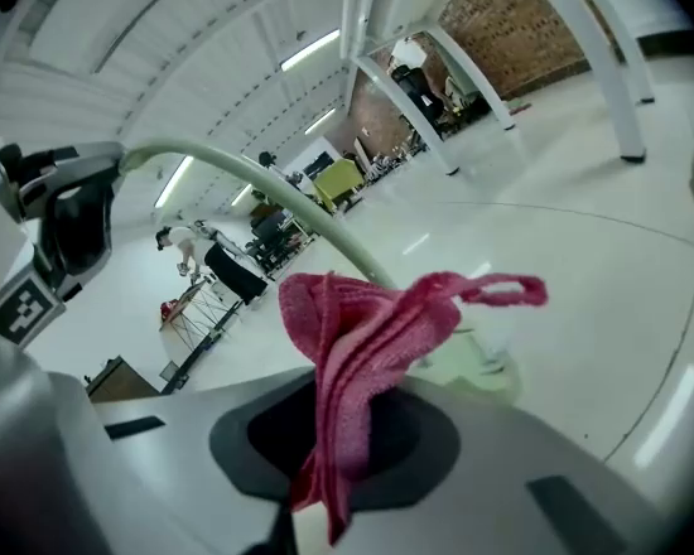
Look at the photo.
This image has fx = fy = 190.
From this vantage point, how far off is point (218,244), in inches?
Roughly 73.9 in.
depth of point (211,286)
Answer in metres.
Depth: 3.519 m.
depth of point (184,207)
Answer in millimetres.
The depth is 3773 mm.
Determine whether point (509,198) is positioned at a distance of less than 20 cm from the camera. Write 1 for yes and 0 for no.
0
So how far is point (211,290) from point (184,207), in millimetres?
Just about 2456 mm.
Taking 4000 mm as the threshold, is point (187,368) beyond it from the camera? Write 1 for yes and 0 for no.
0
